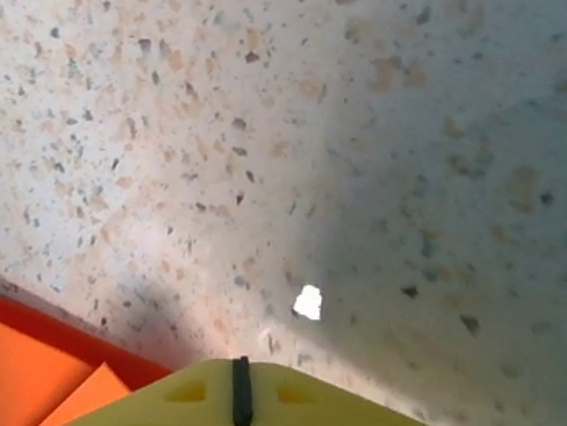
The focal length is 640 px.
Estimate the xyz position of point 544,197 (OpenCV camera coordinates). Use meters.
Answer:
(0.030, -0.002, 0.076)

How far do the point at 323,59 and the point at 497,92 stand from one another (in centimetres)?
2.2

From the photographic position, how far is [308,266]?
9.9cm

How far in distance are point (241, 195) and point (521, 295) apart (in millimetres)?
42

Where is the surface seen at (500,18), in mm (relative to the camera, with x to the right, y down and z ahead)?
(24, -21, 71)

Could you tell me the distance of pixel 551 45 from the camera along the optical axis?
0.226ft

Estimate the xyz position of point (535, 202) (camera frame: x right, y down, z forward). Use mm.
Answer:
(29, -1, 77)

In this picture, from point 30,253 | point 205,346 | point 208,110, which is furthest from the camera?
point 30,253

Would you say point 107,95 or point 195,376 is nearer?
point 195,376

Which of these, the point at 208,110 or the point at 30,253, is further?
the point at 30,253

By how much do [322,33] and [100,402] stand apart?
0.087m

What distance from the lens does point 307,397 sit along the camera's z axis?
3.19 inches

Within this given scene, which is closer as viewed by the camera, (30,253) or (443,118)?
(443,118)

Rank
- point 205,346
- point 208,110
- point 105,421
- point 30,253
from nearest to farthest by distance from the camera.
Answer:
point 105,421 < point 208,110 < point 205,346 < point 30,253

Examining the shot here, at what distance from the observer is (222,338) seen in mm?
115

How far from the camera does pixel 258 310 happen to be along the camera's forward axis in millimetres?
108

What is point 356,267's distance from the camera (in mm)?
94

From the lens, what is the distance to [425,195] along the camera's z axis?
0.274 ft

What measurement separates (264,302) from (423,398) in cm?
2.8

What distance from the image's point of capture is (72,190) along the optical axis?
0.124 metres

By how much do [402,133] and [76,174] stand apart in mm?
68

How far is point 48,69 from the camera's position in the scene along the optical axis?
0.115m

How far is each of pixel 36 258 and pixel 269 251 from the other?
6.5 centimetres
